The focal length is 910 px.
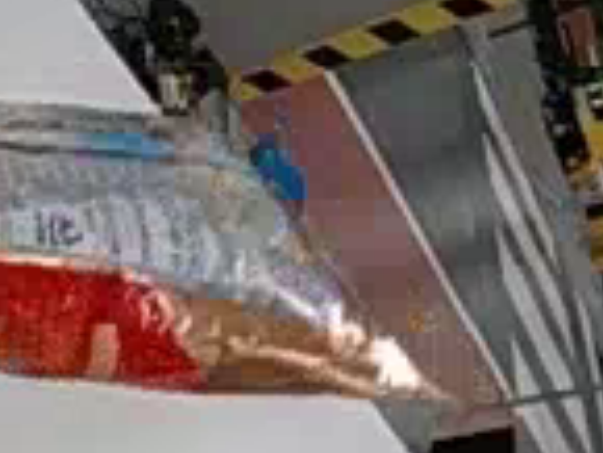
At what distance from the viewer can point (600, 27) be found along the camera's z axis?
22.916 feet

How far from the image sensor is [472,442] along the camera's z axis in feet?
10.622

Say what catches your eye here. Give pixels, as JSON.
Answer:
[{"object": "snack bag", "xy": [106, 305]}]

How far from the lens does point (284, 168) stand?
2664mm

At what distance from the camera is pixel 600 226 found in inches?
320.10
